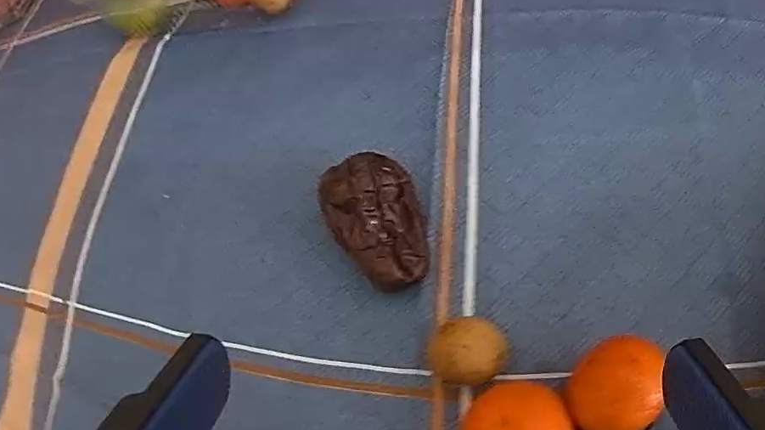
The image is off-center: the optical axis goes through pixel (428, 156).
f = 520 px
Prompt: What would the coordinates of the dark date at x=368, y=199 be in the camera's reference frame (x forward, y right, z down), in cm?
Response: 19.0, -2.6, 0.6

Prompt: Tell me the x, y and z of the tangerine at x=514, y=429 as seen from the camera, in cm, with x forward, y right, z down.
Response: 14.3, 2.2, 7.3

